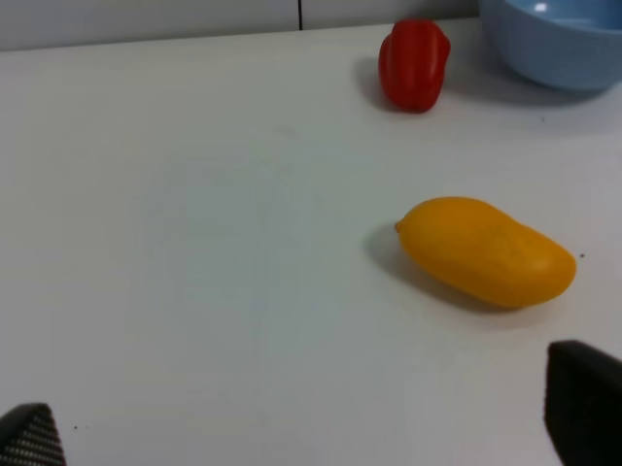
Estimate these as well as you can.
- farther item, the mango at [485, 251] vs the spot at [200, 272]: spot at [200, 272]
- the spot at [58, 286] range from camera (m): 0.42
- the spot at [171, 349] z distance from camera (m): 0.39
- the spot at [479, 117] vs the spot at [470, 290] depth delta (m): 0.17
